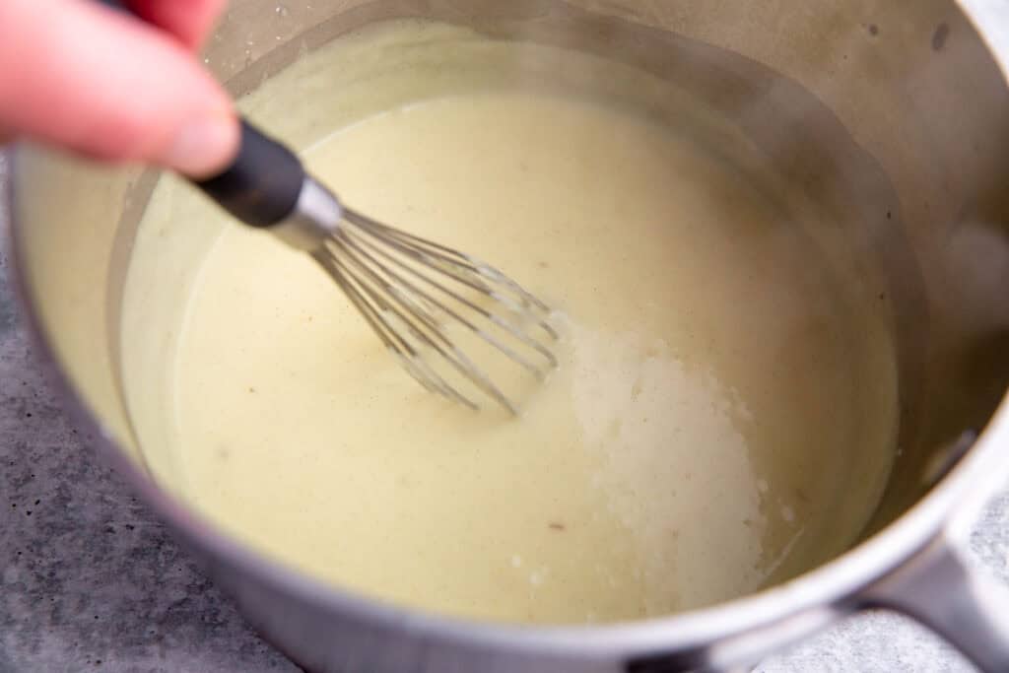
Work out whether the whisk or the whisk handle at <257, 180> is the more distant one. The whisk is farther.
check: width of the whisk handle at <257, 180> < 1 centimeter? no
